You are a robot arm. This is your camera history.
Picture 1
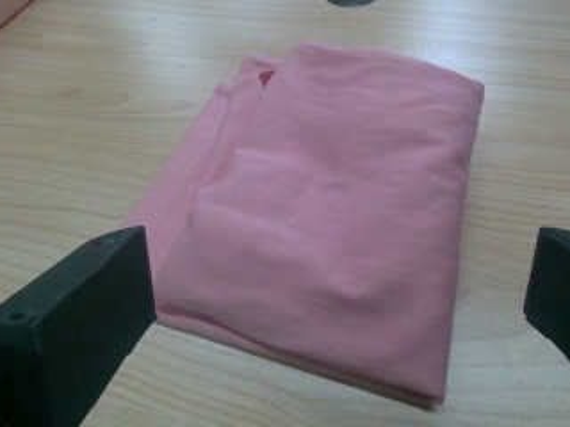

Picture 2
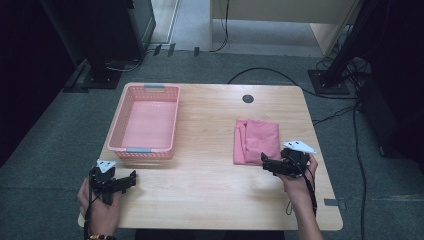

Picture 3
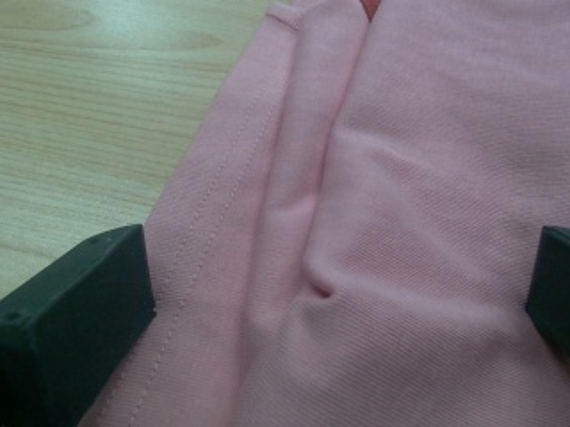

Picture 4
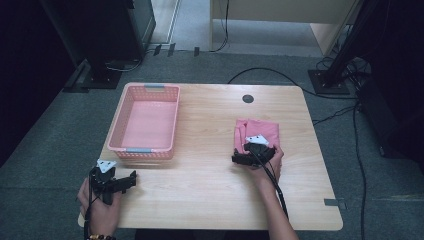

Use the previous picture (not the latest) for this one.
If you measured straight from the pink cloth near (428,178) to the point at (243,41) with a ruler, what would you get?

9.5 cm.

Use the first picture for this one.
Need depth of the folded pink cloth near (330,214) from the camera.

18.3 cm.

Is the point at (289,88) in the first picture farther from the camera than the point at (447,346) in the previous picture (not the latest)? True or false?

True.

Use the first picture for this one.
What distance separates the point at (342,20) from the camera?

31.1 cm.

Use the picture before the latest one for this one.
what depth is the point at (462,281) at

7.8 cm.

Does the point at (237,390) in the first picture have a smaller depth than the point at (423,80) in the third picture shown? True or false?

False.

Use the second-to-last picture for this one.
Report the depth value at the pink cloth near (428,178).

9.8 cm.

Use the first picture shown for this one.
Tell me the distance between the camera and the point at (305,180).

19.9 cm.

